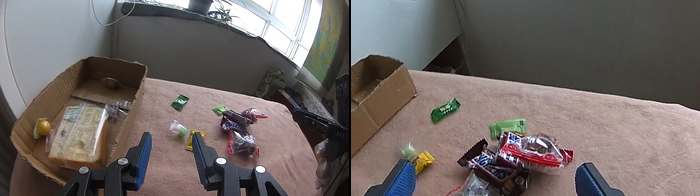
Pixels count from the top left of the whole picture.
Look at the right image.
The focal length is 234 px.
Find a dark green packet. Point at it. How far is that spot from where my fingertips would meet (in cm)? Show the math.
Where the fingertips would meet: pixel (495, 166), depth: about 12.9 cm
Dark green packet: pixel (446, 110), depth: about 34.0 cm
Ahead = object depth - fingertip depth = 34.0 - 12.9 = 21.1 cm
Right of the fingertips: about -7.1 cm
Down from the fingertips: about -2.5 cm
Straight-line distance = sqrt(ahead^2 + right^2 + down^2) = sqrt(21.1^2 + (-7.1)^2 + (-2.5)^2) = 22.4 cm
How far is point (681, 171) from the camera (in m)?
0.186
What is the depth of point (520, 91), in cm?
34.4
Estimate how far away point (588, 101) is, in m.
0.299
